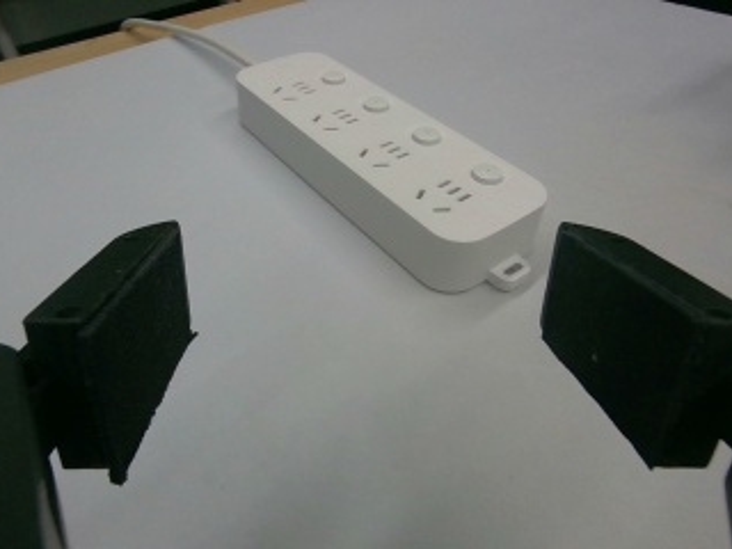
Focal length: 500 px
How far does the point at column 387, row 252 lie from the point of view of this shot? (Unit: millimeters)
244 mm.
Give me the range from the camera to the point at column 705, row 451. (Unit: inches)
3.3 in.
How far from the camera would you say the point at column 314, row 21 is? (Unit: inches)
18.6 in.
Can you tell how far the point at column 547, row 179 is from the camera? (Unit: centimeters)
29.7 cm.
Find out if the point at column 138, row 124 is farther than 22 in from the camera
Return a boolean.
False
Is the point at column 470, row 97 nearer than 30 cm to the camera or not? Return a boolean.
False
